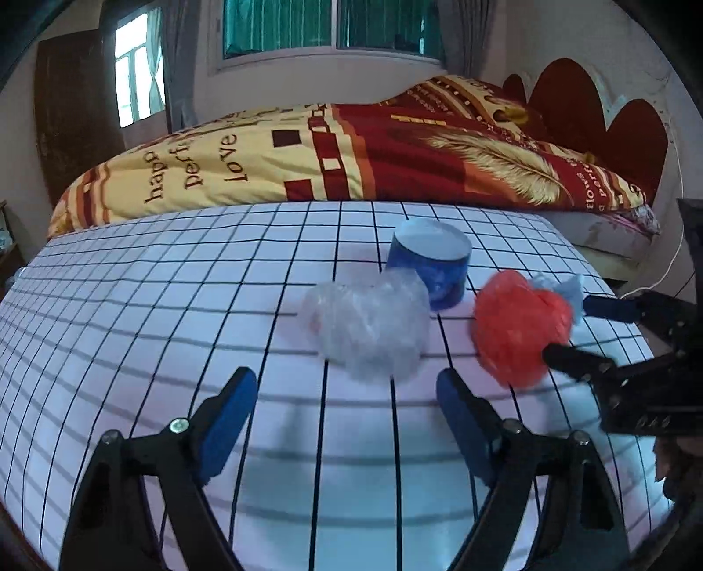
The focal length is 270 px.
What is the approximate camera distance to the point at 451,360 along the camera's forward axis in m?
0.185

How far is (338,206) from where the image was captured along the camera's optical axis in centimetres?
37.4

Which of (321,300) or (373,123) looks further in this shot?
(373,123)

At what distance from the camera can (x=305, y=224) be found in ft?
1.099

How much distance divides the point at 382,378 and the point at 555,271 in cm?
27.9

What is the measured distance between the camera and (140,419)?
0.457 feet

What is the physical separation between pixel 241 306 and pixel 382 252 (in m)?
0.157

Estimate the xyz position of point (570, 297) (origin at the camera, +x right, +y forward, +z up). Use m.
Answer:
(0.210, 0.182, 0.002)

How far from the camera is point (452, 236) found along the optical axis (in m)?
0.217

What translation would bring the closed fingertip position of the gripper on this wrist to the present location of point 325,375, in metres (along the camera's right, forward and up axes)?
(-0.012, 0.049, -0.018)

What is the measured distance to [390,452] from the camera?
0.454 ft

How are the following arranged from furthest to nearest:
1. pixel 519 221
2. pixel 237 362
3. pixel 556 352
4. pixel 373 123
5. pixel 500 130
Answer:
1. pixel 500 130
2. pixel 373 123
3. pixel 519 221
4. pixel 237 362
5. pixel 556 352

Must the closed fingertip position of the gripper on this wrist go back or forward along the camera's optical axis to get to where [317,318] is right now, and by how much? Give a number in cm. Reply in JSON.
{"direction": "forward", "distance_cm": 3.3}

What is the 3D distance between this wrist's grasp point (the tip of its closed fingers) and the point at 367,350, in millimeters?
22

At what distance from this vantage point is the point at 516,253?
0.963ft

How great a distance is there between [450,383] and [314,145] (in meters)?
0.404

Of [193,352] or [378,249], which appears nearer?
[193,352]

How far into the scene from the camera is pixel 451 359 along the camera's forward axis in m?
0.186

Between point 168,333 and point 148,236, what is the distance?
237 millimetres

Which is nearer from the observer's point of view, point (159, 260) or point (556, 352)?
point (556, 352)

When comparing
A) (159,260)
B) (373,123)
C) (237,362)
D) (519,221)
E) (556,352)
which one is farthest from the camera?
(373,123)

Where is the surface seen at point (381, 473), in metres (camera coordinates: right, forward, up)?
(0.022, 0.129, -0.099)

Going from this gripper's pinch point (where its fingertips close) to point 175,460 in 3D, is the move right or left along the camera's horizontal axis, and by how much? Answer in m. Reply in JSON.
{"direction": "left", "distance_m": 0.047}

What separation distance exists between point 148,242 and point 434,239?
0.384 m

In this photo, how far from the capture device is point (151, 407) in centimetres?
14.8

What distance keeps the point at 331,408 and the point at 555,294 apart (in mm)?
189

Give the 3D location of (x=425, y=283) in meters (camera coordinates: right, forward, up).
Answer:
(0.065, 0.206, 0.013)
